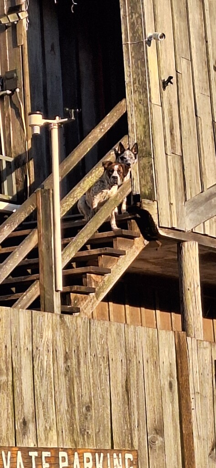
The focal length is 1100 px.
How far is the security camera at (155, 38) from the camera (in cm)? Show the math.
Opposite edges: (145, 42), (164, 33)
Physical size ≈ 20.7 cm
Size in the image = √((164 − 145)² + (42 − 33)²) = 21 px
Distance = focal length × physical size / size in the image = 1100 × 20.7 / 21 = 1084.3 cm
